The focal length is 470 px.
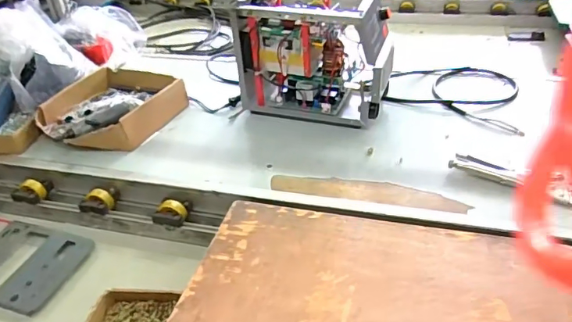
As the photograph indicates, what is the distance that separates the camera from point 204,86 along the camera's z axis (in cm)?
118.0

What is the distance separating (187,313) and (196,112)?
530mm

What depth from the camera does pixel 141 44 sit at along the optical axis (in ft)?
4.218

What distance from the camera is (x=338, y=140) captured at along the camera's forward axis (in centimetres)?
91.6

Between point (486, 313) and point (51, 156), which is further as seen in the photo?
point (51, 156)

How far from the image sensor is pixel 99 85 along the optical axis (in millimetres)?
1094

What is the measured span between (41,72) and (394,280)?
2.764 ft

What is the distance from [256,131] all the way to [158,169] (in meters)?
0.217

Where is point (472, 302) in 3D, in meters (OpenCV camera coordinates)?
(0.237, 0.179, 0.590)

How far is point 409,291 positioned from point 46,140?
30.06 inches

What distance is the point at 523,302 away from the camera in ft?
1.931

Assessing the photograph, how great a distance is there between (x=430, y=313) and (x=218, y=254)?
11.84 inches

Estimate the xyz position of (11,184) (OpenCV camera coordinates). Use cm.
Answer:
(-55.1, 4.6, 94.9)

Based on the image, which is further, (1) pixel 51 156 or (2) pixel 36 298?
(1) pixel 51 156

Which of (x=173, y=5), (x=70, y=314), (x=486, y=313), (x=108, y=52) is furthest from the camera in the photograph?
(x=173, y=5)

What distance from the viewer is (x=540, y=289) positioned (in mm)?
597

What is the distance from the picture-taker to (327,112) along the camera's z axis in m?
0.945

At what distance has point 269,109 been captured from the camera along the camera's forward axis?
100.9cm

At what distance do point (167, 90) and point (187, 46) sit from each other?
655 millimetres

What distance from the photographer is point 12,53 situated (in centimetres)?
105.1

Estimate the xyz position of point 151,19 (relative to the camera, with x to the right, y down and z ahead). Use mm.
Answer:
(-510, -537, 1772)

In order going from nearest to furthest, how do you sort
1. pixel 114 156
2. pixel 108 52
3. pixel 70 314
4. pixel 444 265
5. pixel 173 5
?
1. pixel 444 265
2. pixel 70 314
3. pixel 114 156
4. pixel 108 52
5. pixel 173 5
